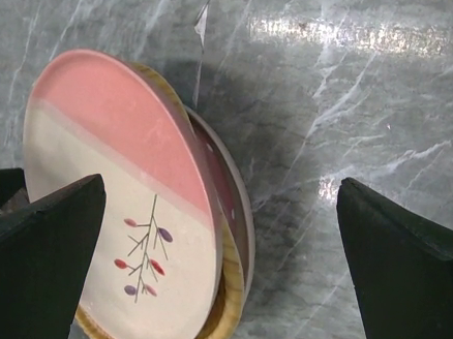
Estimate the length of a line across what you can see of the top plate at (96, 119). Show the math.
Physical size: about 19.9 cm
Edges: (60, 55), (193, 338)
Size in the image = sqrt((193 - 60)^2 + (338 - 55)^2) = 313 px
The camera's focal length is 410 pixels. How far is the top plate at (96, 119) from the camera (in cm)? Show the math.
Depth = focal length * physical size / size in the image = 410 * 19.9 / 313 = 26.1 cm
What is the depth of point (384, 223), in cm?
10.2
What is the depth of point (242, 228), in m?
0.25
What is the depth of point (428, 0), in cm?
19.4
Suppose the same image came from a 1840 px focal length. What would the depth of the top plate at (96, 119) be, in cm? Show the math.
Depth = focal length * physical size / size in the image = 1840 * 19.9 / 313 = 117.0 cm
